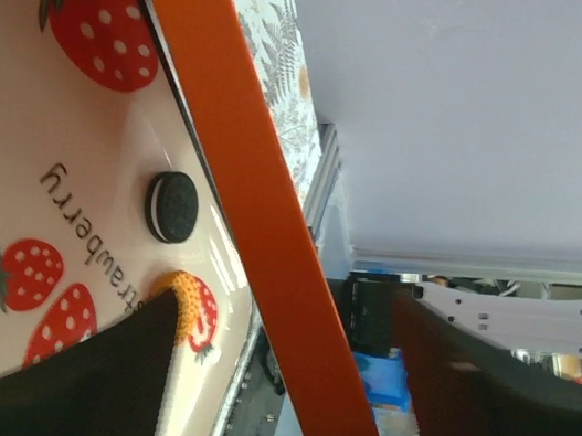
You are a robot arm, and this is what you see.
Input: Determine whether pixel x=461, y=272 or pixel x=461, y=19 is closer to the camera.
1) pixel x=461, y=272
2) pixel x=461, y=19
Output: 2
Input: Is the separation between pixel x=119, y=407 and the camera under 8.6 in?
1) Yes
2) No
Output: 1
Input: Q: distance between pixel x=144, y=31 and pixel x=461, y=19?
1) 18.1 in
2) 8.5 in
Output: 1
Input: Checking: how far is pixel x=34, y=114 from my camera right now?
1) 4.5 in
2) 28.0 in
3) 8.3 in
4) 15.3 in
Output: 3
Input: Seen from the camera, which is farther off, pixel x=226, y=259 or pixel x=144, y=31?
1) pixel x=144, y=31
2) pixel x=226, y=259
Output: 2
Input: Please report the distance between the lens and pixel x=477, y=408.
1) 1.0 in
2) 1.7 in
3) 0.6 in
4) 2.9 in
Output: 4
